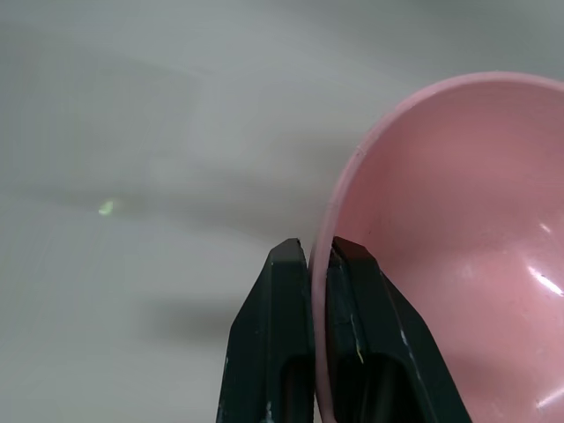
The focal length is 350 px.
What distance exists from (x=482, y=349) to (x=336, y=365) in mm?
96

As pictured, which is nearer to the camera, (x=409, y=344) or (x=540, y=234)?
(x=409, y=344)

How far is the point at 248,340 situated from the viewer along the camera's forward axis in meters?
0.06

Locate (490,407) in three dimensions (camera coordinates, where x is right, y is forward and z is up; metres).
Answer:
(0.078, 0.122, -0.072)

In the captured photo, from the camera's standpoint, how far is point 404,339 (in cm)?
6.1

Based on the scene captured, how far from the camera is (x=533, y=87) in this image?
0.09m

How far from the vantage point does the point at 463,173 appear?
11.7 centimetres

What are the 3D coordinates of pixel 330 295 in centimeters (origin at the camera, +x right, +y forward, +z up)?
(1.1, 6.9, -1.7)

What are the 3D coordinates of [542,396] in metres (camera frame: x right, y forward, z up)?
(0.100, 0.126, -0.070)

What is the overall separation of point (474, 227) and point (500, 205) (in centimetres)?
1.2

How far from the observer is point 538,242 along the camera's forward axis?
0.420ft

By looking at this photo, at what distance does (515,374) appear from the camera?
0.415 ft

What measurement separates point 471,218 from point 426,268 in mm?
25

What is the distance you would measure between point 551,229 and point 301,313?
0.12 meters

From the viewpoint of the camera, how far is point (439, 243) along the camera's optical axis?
12.6cm

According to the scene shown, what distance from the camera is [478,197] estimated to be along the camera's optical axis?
4.85 inches

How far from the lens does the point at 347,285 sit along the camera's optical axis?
0.07 m

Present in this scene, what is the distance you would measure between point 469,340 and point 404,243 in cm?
4.5

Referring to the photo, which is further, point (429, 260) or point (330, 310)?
point (429, 260)

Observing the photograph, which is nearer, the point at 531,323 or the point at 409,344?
the point at 409,344

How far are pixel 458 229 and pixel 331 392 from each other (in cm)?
8.8
